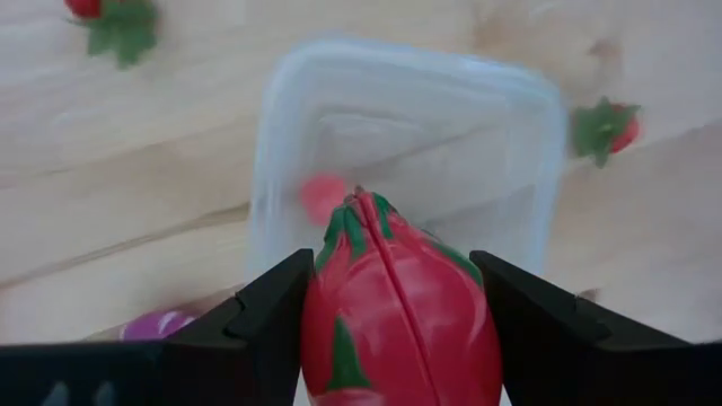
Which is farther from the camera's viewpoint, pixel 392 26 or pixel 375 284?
pixel 392 26

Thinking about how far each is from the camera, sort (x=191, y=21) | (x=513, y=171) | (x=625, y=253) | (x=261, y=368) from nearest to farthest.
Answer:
(x=261, y=368) → (x=191, y=21) → (x=513, y=171) → (x=625, y=253)

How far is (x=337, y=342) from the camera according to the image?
0.238ft

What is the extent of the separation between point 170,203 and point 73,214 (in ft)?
0.17

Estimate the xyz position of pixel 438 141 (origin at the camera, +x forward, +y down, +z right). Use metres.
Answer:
(0.237, -0.042, 0.048)

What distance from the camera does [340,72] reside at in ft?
0.71

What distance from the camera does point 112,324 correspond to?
0.724 ft

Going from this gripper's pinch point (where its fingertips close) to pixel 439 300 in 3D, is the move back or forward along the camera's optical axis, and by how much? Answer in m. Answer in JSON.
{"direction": "back", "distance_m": 0.033}

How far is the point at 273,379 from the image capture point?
0.228 feet

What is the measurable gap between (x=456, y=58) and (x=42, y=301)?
28.8 centimetres

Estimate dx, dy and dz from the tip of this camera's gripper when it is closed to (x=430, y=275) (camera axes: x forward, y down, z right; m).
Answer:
(-0.030, -0.004, 0.004)

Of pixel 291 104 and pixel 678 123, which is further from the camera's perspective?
pixel 678 123

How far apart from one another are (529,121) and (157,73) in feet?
0.76

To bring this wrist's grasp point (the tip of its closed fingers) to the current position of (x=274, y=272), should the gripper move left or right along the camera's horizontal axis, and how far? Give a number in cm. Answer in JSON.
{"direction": "left", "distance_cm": 3.2}

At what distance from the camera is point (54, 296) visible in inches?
8.32

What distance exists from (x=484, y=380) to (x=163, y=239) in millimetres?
204

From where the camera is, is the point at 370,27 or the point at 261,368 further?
the point at 370,27

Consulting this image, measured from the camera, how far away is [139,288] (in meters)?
0.22

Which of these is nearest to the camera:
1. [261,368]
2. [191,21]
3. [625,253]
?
[261,368]

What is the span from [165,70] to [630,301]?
1.219 feet

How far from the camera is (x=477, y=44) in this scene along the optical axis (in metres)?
0.23

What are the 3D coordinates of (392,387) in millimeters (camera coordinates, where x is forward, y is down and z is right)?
(70, 35, 5)

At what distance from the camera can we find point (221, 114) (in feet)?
0.69

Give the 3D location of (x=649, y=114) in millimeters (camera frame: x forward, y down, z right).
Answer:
(262, -67, 207)

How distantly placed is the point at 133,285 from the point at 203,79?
0.13 metres

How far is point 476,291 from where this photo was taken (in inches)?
3.24

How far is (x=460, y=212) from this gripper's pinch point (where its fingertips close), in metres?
0.15
